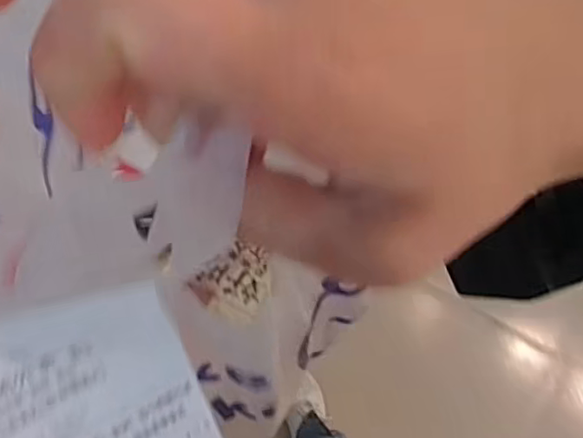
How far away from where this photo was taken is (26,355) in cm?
15.2

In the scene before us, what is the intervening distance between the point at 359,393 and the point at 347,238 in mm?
1419

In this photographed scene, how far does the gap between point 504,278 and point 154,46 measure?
147 mm

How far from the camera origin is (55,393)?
6.36 inches

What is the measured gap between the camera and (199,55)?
4.12 inches

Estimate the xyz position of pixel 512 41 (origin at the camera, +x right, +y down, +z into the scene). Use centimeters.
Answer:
(4.5, -3.7, 14.0)

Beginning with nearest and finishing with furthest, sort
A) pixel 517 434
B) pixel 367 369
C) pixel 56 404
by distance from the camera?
pixel 56 404
pixel 517 434
pixel 367 369

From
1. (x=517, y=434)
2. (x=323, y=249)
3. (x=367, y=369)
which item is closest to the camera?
(x=323, y=249)

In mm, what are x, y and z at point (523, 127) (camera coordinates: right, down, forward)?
(48, -19, 140)

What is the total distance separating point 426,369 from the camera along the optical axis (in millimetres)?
1430

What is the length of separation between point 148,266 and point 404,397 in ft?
4.51

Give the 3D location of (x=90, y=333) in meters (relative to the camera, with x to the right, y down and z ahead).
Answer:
(-0.052, 0.030, 0.160)

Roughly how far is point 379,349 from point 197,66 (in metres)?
1.43

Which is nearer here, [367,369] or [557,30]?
[557,30]

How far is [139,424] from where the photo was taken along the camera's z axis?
0.599 ft

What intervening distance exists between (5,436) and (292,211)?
3.74 inches

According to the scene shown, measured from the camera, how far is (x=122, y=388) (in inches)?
6.83

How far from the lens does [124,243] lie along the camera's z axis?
6.19 inches

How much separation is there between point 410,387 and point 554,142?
1.37 meters

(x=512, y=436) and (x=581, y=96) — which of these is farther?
(x=512, y=436)

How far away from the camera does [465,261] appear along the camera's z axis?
21.8cm

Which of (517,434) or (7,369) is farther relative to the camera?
(517,434)

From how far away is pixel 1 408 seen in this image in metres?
0.15
